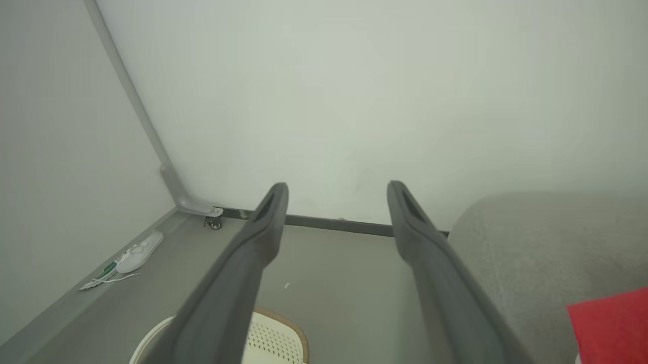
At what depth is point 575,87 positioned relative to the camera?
0.41 m

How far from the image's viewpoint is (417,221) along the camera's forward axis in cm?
8.5

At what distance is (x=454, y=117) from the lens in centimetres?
51.4

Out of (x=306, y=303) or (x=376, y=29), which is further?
(x=306, y=303)

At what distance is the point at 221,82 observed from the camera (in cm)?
65.3

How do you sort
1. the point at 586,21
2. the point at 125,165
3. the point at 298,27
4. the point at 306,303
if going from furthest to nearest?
the point at 125,165, the point at 306,303, the point at 298,27, the point at 586,21

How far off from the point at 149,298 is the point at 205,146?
18.39 inches

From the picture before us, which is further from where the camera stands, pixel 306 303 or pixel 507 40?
pixel 306 303

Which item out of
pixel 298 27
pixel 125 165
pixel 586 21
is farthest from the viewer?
pixel 125 165

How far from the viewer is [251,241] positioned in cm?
7.9

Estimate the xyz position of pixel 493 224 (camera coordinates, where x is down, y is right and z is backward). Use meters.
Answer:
(0.057, 0.224, -0.323)

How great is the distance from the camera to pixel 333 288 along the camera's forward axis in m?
0.64

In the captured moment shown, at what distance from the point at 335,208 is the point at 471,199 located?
36.3 cm

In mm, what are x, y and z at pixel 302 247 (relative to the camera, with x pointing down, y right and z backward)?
(206, -60, -776)

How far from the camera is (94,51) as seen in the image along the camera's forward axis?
0.66 meters

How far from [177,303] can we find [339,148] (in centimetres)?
59.6

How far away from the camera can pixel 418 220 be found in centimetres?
8.5

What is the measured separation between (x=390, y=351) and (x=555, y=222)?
0.39 m

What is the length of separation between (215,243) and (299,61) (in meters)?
0.64

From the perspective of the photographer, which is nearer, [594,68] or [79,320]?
[594,68]

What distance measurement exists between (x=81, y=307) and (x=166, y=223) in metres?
0.33

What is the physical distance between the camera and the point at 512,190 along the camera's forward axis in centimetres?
55.7

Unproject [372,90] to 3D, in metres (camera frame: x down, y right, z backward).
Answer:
(-0.196, 0.108, -0.539)
